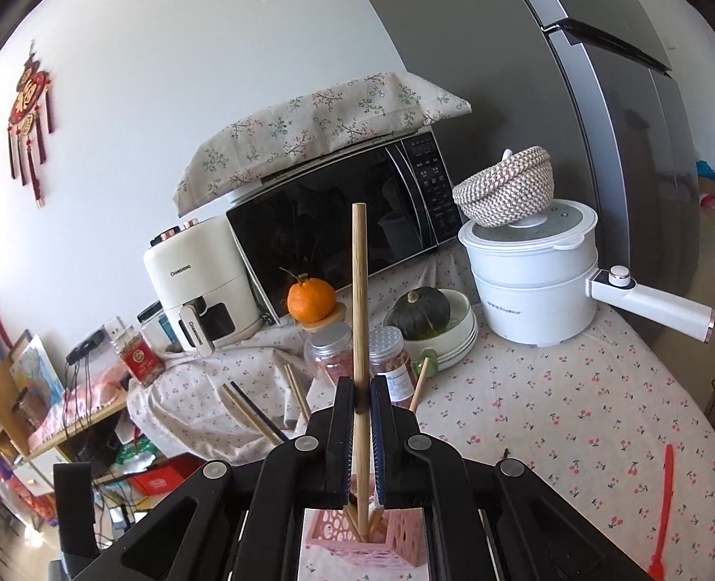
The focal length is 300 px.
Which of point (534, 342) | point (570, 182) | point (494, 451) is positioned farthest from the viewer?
point (570, 182)

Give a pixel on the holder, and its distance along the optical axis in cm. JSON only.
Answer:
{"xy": [362, 549], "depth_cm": 16.6}

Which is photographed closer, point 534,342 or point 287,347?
point 534,342

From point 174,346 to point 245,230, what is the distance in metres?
0.415

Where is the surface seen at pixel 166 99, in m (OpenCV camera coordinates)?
(-0.601, -0.613, 0.655)

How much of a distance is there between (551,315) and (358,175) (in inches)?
16.43

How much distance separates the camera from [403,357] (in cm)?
39.2

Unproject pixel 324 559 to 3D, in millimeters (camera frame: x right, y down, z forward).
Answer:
(-40, 300, 232)

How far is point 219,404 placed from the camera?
594 millimetres

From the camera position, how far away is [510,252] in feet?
1.145

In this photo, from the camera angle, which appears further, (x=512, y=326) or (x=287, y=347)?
(x=287, y=347)

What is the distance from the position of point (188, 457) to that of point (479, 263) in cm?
107.4

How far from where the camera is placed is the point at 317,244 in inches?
22.38

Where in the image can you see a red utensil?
(662,511)

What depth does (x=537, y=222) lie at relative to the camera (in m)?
0.382

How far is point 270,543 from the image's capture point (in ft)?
0.131

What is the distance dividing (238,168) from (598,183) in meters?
0.646

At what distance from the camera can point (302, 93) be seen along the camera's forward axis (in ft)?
2.478

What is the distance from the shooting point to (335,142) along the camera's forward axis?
507mm
